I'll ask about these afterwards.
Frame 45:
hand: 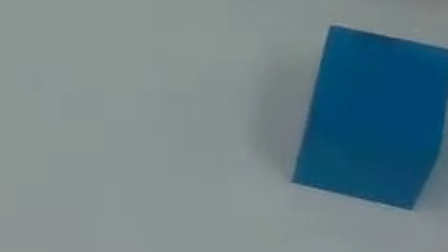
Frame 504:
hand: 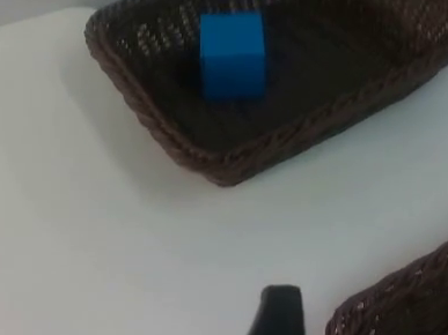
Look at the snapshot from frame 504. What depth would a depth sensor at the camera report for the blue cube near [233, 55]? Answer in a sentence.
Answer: The estimated depth of the blue cube near [233, 55] from the camera is 541 mm.
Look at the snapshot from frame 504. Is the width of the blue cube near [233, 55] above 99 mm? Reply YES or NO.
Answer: NO.
